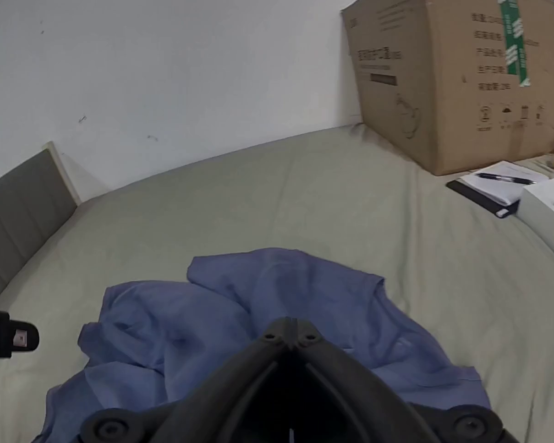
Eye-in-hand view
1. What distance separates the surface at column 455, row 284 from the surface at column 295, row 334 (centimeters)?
roughly 31.9 cm
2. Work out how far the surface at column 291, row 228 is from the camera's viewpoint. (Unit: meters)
roughly 0.508 m
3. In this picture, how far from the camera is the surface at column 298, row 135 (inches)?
roughly 41.9 in
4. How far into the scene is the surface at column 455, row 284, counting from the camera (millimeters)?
roughly 300 mm
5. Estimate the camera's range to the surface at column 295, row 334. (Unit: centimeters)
roughly 9.3 cm
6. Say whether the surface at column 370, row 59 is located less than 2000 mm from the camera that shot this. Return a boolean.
true
